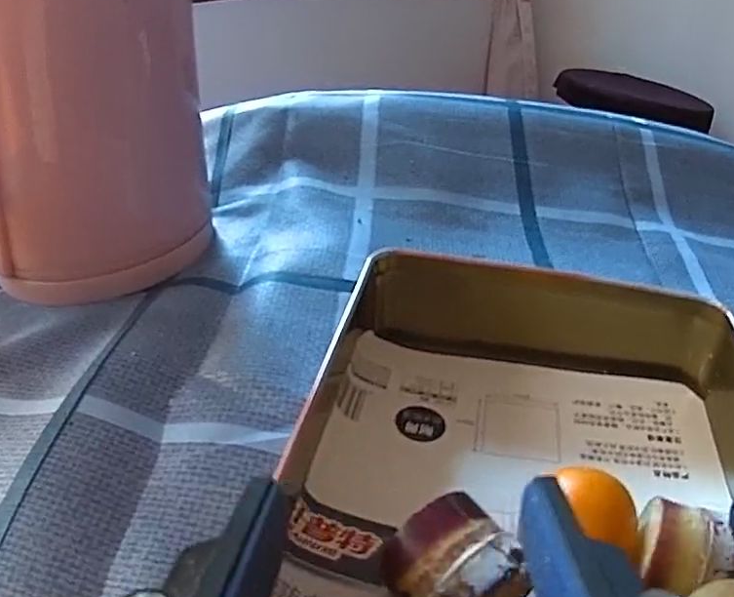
distance from camera to the spot at pixel [187, 537]? No need to be exact. Tell me briefly.
17 cm or so.
Distance of the spot at pixel [197, 281] from the lens? No need to be exact. Tell me briefly.
About 30 cm.
Where along the depth axis is the spot at pixel [276, 297], counting from the camera? No need to be exact. Answer in a sentence.
I'd estimate 29 cm.
Compute the depth of the spot at pixel [363, 406] in camera coordinates. No need to be exact. Tell me briefly.
Depth: 22 cm.
The spot at pixel [491, 387] is how far from the camera? No need to be exact. Tell me briefly.
About 24 cm.
